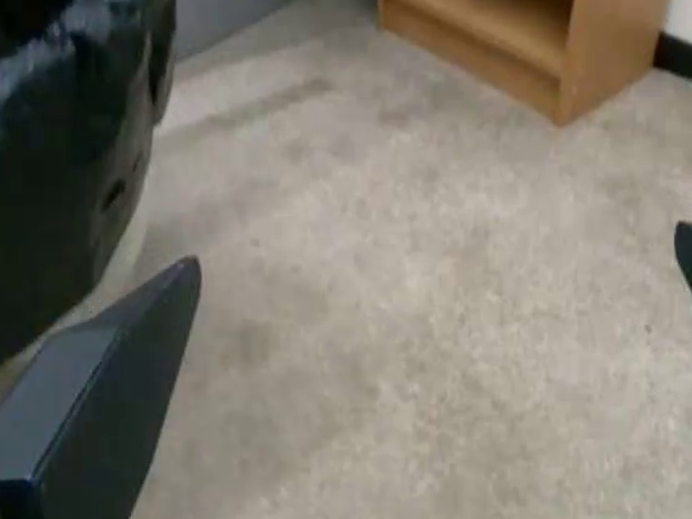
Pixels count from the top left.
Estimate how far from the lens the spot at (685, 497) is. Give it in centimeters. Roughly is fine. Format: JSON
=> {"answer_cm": 45}
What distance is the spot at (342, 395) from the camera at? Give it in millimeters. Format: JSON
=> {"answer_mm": 512}
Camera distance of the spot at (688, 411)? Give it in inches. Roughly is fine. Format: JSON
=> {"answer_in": 20}
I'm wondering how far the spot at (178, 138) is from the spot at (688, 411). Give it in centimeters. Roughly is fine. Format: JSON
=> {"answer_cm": 62}
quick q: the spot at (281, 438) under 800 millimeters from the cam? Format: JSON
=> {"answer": true}
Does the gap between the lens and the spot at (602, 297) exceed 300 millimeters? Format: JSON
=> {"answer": true}
